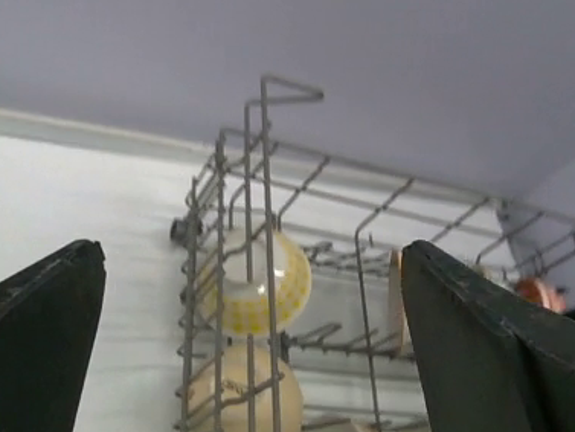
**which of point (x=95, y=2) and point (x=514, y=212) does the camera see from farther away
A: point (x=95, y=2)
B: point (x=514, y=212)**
B

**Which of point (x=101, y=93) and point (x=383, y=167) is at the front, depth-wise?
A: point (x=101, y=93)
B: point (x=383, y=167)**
A

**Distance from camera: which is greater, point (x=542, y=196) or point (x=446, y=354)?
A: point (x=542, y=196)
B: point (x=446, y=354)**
A

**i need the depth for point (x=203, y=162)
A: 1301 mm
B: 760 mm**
B

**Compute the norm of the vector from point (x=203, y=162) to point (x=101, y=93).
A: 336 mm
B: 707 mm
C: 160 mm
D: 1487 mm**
C

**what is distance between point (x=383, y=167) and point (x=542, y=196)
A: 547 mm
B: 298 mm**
B

